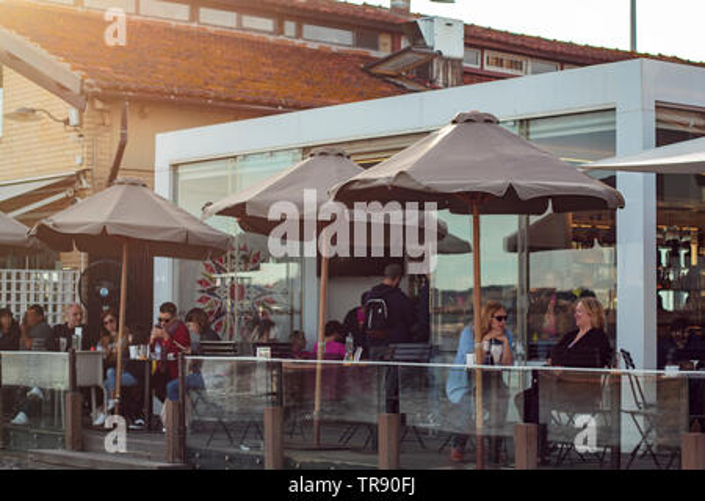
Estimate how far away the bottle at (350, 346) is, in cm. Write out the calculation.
Opposite edges: (350, 335), (349, 360)
Actual size ≈ 26.6 cm
Size in the image = √((350 − 349)² + (360 − 335)²) = 25 px
Focal length ≈ 1350 px
Depth = focal length × actual size / size in the image = 1350 × 26.6 / 25 = 1436.4 cm
